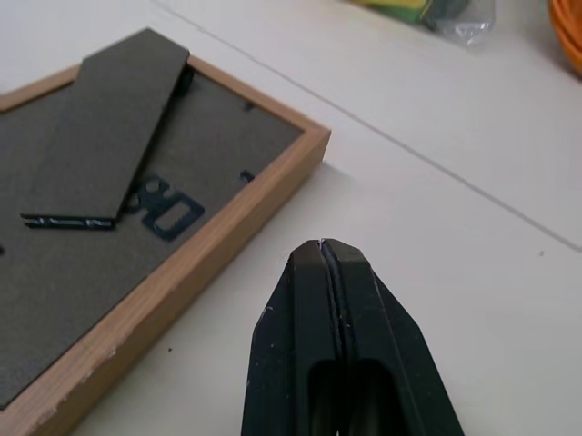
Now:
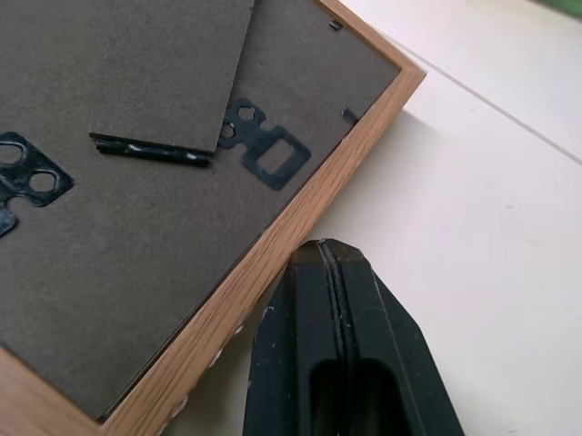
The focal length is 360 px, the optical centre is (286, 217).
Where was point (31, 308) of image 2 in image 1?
out of view
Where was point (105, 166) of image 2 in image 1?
moved
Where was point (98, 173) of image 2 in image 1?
moved
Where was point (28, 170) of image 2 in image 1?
out of view
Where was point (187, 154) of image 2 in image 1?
moved
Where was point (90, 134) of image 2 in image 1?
moved
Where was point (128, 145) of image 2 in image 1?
moved
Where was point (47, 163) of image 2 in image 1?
out of view
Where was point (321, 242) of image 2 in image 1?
on the gripper
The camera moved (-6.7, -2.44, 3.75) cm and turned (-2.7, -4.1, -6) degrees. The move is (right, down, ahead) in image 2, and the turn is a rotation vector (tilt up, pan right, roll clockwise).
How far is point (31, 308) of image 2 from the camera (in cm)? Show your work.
In image 1: out of view, so can't triangulate
Depth: about 7.5 cm
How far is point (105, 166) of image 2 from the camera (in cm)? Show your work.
In image 1: it moved, so can't triangulate
Depth: about 9.4 cm
